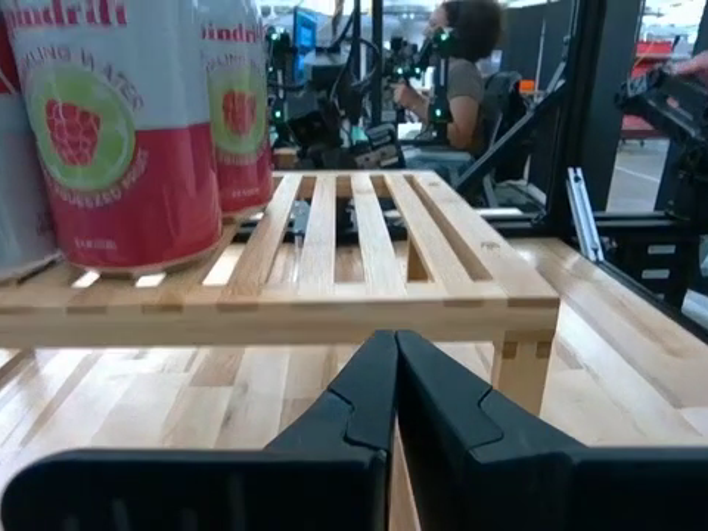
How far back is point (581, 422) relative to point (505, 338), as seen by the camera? 0.180 metres.
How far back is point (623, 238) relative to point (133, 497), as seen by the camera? 0.749 metres.
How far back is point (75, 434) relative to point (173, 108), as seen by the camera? 0.176 metres.
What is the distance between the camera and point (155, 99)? 0.167 metres.
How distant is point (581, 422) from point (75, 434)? 0.379 metres.
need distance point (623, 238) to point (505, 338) 0.721 metres.
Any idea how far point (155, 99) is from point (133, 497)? 0.161 metres.
